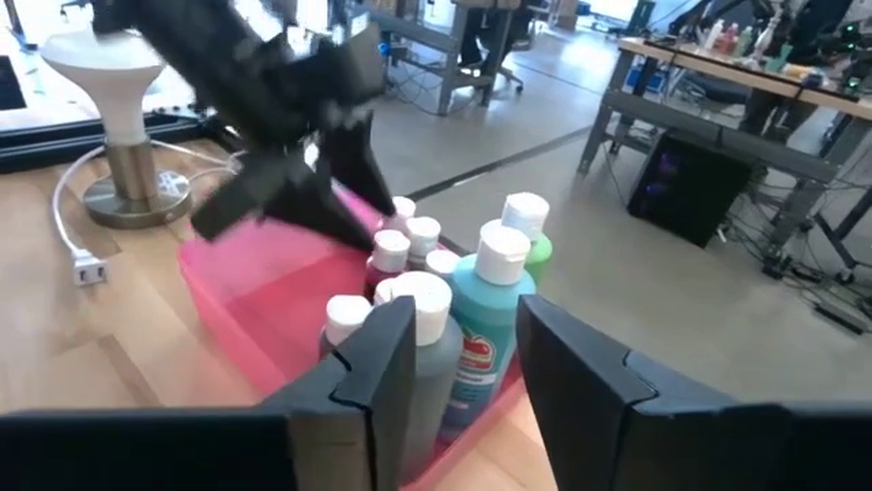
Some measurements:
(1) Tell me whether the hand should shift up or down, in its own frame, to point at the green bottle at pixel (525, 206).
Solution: Down.
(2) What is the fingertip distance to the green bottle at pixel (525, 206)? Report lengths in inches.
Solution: About 7.1 inches.
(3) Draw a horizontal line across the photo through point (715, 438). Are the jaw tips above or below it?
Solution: Above.
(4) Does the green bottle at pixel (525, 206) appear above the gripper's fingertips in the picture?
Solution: Yes.
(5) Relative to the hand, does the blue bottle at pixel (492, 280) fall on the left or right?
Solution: Right.
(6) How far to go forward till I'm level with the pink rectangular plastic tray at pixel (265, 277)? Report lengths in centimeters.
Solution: About 27.2 centimeters.
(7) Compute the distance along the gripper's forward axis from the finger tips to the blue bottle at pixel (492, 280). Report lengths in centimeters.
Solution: About 12.6 centimeters.
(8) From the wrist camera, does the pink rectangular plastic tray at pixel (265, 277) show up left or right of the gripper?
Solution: Left.
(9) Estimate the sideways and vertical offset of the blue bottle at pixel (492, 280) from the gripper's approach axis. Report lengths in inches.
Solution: 0.8 inches right and 2.0 inches down.
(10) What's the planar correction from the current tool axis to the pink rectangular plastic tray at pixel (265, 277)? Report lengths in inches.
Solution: 6.5 inches left and 4.7 inches down.
